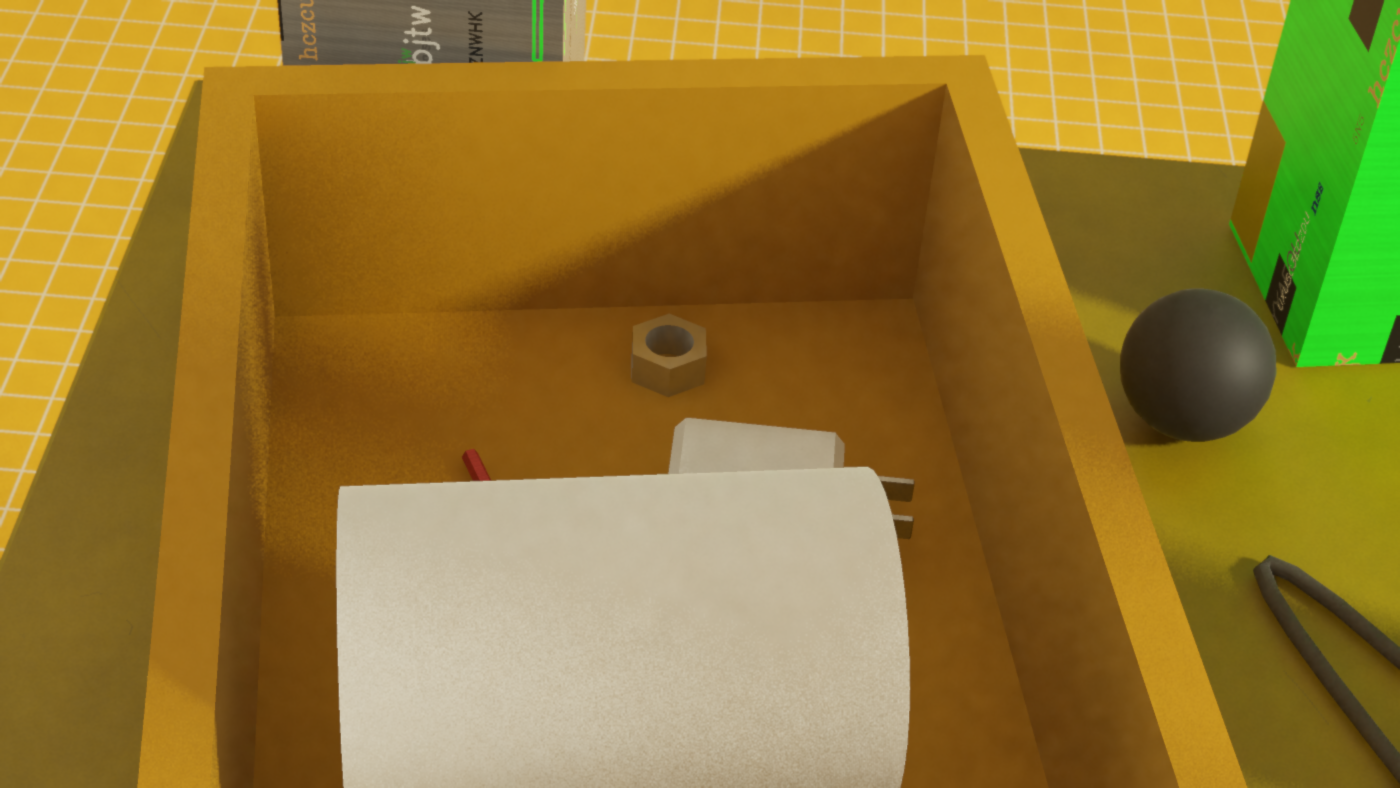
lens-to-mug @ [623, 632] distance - 0.404 m.
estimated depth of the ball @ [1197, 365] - 0.562 m.
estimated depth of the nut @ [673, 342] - 0.595 m.
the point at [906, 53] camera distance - 2.285 m.
